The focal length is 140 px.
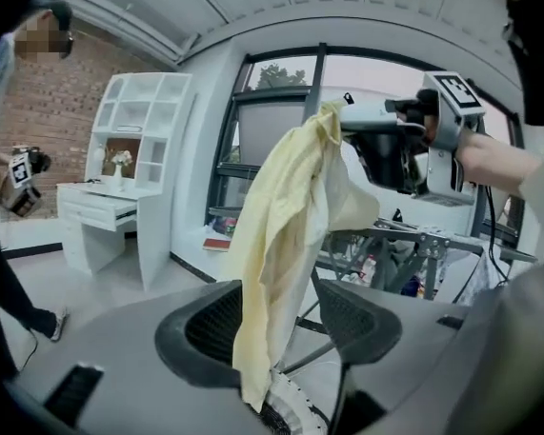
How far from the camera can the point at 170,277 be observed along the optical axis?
1.120m

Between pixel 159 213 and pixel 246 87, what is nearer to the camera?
pixel 159 213

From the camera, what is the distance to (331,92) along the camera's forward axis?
3.157 ft

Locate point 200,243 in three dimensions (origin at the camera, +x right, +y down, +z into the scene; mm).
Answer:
(-623, 228, 1196)

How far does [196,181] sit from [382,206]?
1618 mm

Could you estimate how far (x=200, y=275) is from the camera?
122.3cm

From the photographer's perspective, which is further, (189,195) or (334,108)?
(189,195)

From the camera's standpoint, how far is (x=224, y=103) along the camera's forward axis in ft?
3.987

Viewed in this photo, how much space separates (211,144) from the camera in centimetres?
127.0

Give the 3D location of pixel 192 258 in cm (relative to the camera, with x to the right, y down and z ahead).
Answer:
(-73.8, 38.7, 125.1)

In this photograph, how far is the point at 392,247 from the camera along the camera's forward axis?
72.0 centimetres

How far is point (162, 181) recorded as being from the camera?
3.428 ft

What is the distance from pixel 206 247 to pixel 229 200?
715 mm

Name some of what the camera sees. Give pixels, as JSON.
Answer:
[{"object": "garment", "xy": [279, 220]}]

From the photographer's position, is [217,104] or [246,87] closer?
[217,104]

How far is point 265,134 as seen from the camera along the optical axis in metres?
1.264

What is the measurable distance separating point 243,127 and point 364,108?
5.055 ft

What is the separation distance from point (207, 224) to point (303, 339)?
1351 mm
